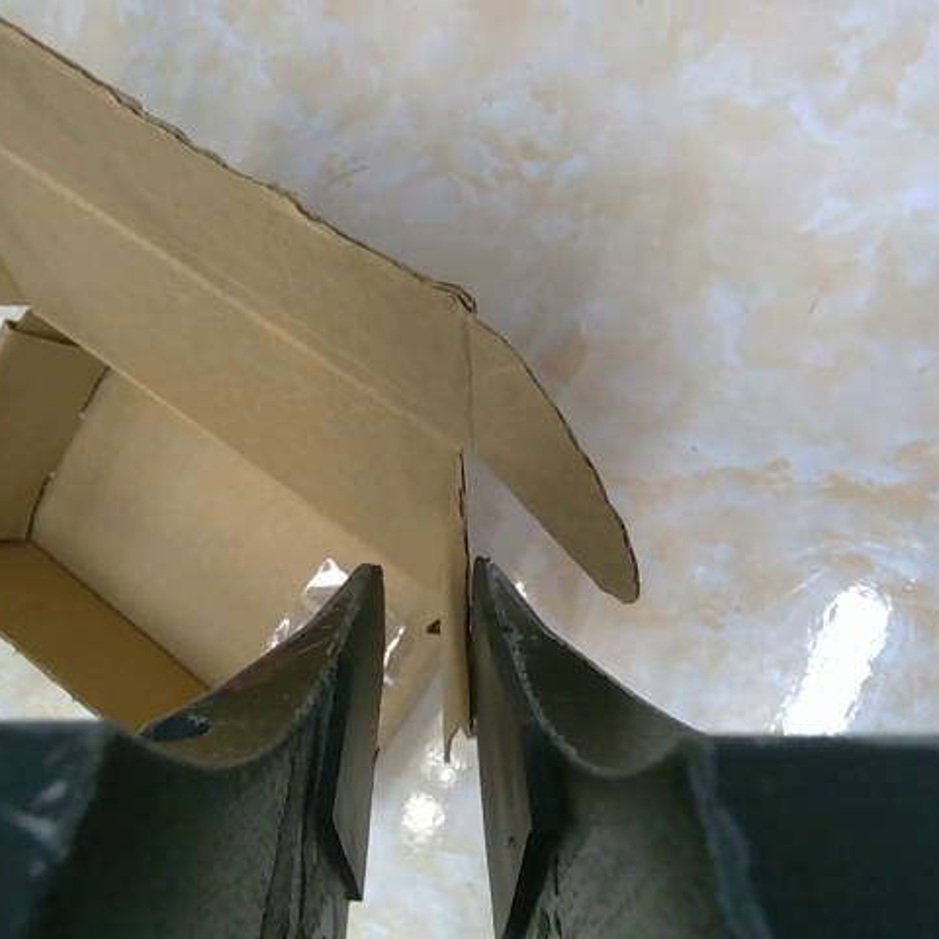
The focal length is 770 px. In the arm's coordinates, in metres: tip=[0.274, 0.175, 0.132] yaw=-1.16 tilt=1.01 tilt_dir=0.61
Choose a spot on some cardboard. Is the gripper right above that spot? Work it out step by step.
Cardboard: at (337, 370)
Where the gripper would land: (532, 571)
Gap right in the picture ≈ -0.020 m
Gap up in the picture ≈ 0.041 m
Picture right, in the arm's axes = (cos(yaw), sin(yaw)) = (cos(-1.16), sin(-1.16)) = (0.399, -0.917)
Picture up, in the arm's axes = (-sin(yaw), cos(yaw)) = (0.917, 0.399)
Move = gap right · picture right + gap up · picture up = -0.020 · (0.399, -0.917) + 0.041 · (0.917, 0.399) = (0.030, 0.035) m
New position = tip + move = (0.274, 0.175) + (0.030, 0.035) = (0.304, 0.210) m
Length of the move = √(0.030² + 0.035²) = 0.046 m
Lined up (within 0.02 m)? 0.046 ≥ 0.02, so no
